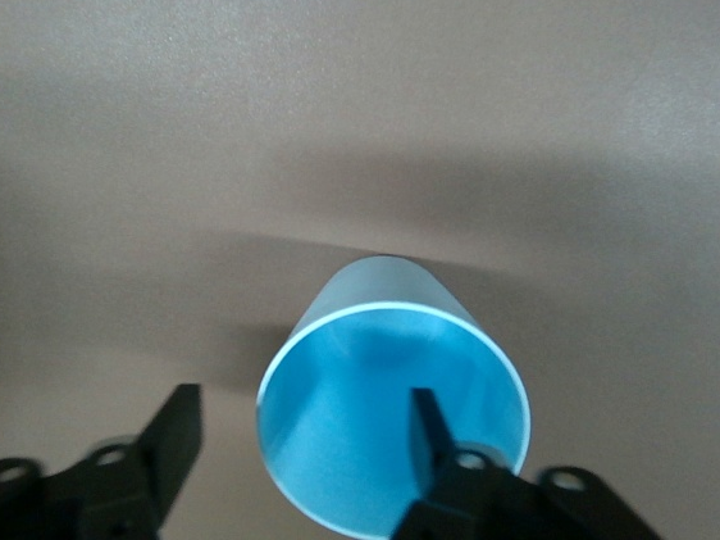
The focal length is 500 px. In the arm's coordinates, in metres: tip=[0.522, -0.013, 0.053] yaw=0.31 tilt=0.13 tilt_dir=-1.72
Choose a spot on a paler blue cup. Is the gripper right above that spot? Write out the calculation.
Paler blue cup: at (384, 334)
Where the gripper would land: (306, 418)
Offset right in the image ≈ 0.028 m
Offset up in the image ≈ 0.007 m
Image right, in the arm's axes = (cos(yaw), sin(yaw)) = (cos(0.31), sin(0.31)) = (0.952, 0.305)
Image up, in the arm's axes = (-sin(yaw), cos(yaw)) = (-0.305, 0.952)
Move = offset right × image right + offset up × image up = 0.028 × (0.952, 0.305) + 0.007 × (-0.305, 0.952) = (0.025, 0.015) m
Target = tip + move = (0.522, -0.013) + (0.025, 0.015) = (0.547, 0.002) m
Length of the move = √(0.025² + 0.015²) = 0.029 m
Lined up (within 0.02 m)? 0.029 ≥ 0.02, so no
